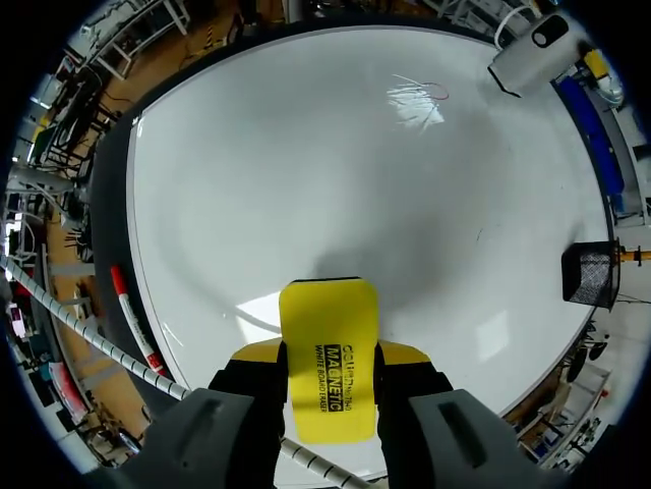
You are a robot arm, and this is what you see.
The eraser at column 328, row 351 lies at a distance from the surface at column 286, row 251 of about 0.093 m.
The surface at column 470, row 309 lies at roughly 0.163 m from the camera.
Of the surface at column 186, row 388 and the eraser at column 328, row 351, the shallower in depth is the eraser at column 328, row 351.
